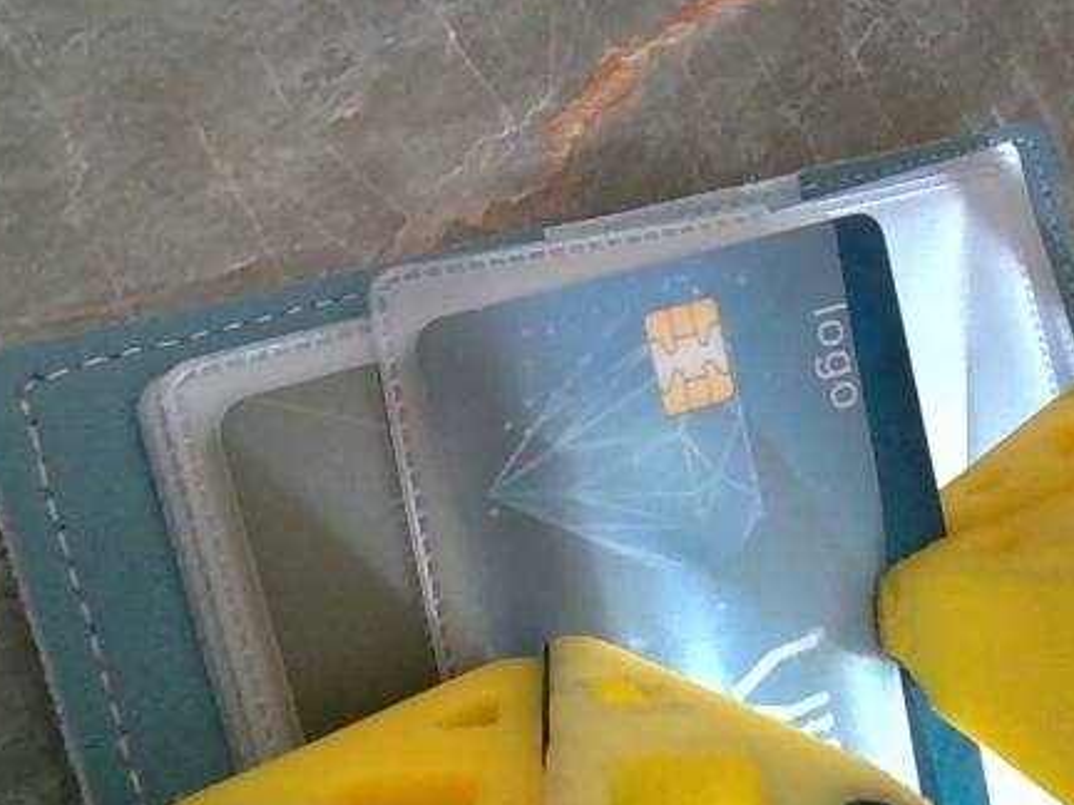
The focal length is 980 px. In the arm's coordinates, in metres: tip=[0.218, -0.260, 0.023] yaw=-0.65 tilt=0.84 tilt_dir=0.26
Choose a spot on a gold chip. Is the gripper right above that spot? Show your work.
Gold chip: pixel (692, 359)
Where the gripper would land: (492, 678)
Gap right in the image ≈ 0.014 m
Gap up in the image ≈ 0.033 m
Image right, in the arm's axes = (cos(yaw), sin(yaw)) = (cos(-0.65), sin(-0.65)) = (0.796, -0.605)
Image up, in the arm's axes = (-sin(yaw), cos(yaw)) = (0.605, 0.796)
Move = gap right × image right + gap up × image up = 0.014 × (0.796, -0.605) + 0.033 × (0.605, 0.796) = (0.031, 0.018) m
New position = tip + move = (0.218, -0.260) + (0.031, 0.018) = (0.249, -0.242) m
Distance to move = √(0.031² + 0.018²) = 0.036 m
Lined up (within 0.02 m)? 0.036 ≥ 0.02, so no
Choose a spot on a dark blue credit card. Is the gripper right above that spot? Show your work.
Dark blue credit card: pixel (662, 458)
Where the gripper would land: (492, 678)
Gap right in the image ≈ 0.010 m
Gap up in the image ≈ 0.023 m
Image right, in the arm's axes = (cos(yaw), sin(yaw)) = (cos(-0.65), sin(-0.65)) = (0.796, -0.605)
Image up, in the arm's axes = (-sin(yaw), cos(yaw)) = (0.605, 0.796)
Move = gap right × image right + gap up × image up = 0.010 × (0.796, -0.605) + 0.023 × (0.605, 0.796) = (0.022, 0.012) m
New position = tip + move = (0.218, -0.260) + (0.022, 0.012) = (0.240, -0.248) m
Distance to move = √(0.022² + 0.012²) = 0.025 m
Lined up (within 0.02 m)? 0.025 ≥ 0.02, so no
